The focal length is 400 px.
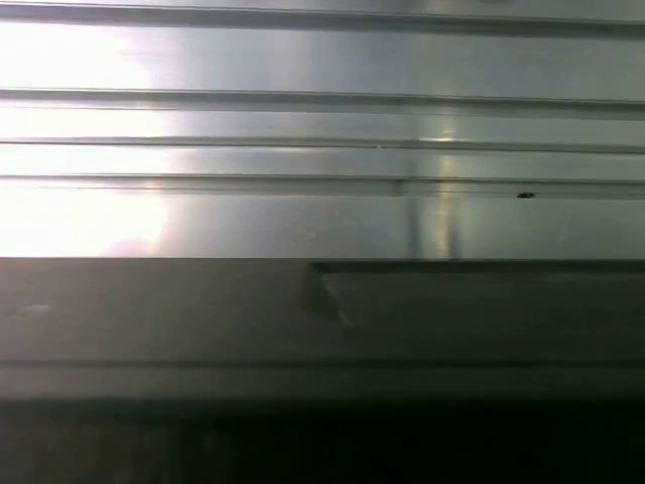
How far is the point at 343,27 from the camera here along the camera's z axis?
0.191 m

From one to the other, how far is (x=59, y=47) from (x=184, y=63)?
0.059 m

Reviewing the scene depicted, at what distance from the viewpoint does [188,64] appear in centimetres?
19.0

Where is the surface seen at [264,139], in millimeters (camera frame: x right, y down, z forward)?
(-28, -53, 200)

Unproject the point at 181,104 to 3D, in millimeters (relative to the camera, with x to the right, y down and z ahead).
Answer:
(-68, -69, 194)

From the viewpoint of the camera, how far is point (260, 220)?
0.710ft

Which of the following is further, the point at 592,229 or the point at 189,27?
the point at 592,229

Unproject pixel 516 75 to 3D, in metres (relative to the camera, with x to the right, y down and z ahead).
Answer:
(0.097, -0.085, 0.197)

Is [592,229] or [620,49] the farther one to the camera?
[592,229]

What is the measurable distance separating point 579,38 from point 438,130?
81 mm

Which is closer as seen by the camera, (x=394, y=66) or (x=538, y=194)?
(x=394, y=66)

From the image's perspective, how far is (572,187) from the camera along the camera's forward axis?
217mm

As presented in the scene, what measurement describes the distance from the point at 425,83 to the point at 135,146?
0.146m

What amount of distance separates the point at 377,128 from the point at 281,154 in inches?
1.98

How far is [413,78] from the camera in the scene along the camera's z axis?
0.195 m

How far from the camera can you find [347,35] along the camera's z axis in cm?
19.1

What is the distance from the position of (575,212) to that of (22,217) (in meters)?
0.295

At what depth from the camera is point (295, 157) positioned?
20.5 centimetres

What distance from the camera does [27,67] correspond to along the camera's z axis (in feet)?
0.613

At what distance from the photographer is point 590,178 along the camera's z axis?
21.5 cm

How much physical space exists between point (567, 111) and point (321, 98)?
0.415ft
